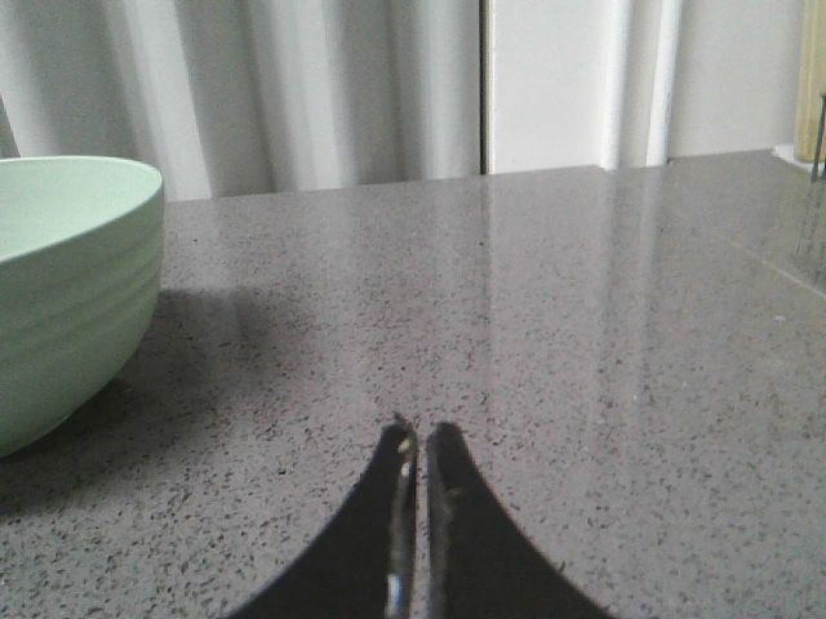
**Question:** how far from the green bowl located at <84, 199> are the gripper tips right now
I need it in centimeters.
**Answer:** 29.7 centimeters

